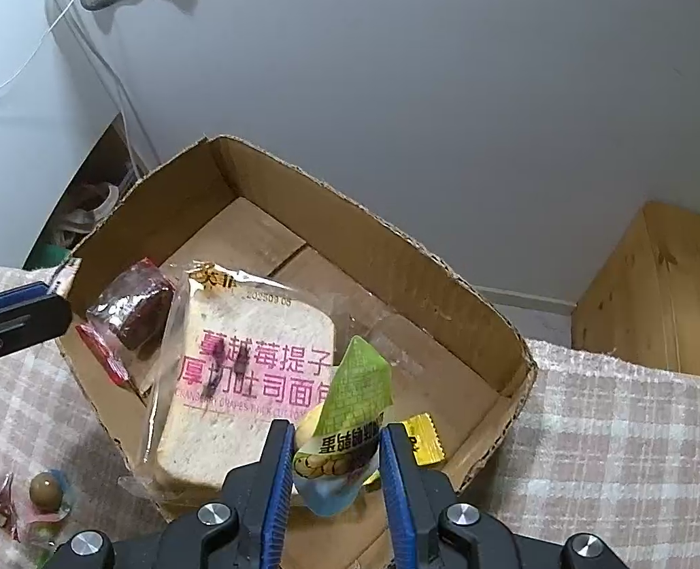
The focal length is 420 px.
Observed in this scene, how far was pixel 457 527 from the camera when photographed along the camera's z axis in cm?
7.0

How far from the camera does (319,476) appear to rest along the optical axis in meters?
0.106

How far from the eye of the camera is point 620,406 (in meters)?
0.209

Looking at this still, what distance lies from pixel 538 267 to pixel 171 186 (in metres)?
0.774

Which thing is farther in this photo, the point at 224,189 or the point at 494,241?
the point at 494,241

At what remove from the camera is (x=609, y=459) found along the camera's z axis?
19.5cm

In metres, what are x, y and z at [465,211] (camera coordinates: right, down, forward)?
(0.214, -0.138, 0.752)

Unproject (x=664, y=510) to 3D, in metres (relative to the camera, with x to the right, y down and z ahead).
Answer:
(0.193, 0.128, 0.172)

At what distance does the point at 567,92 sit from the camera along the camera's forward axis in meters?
0.481

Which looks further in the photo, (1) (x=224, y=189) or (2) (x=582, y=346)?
(2) (x=582, y=346)

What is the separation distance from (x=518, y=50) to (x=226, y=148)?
1.350 ft

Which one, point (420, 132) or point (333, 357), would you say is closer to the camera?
point (333, 357)

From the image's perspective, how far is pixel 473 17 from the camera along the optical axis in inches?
16.96

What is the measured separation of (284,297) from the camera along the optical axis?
8.53 inches

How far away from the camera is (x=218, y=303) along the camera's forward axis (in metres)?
0.195

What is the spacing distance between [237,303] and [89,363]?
10.8 cm

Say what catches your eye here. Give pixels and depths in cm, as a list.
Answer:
- red packet (129, 305): 23.7 cm
- bench (636, 442): 19.7 cm
- green-topped yellow snack packet (345, 422): 10.4 cm

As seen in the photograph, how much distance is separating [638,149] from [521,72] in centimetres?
22.7
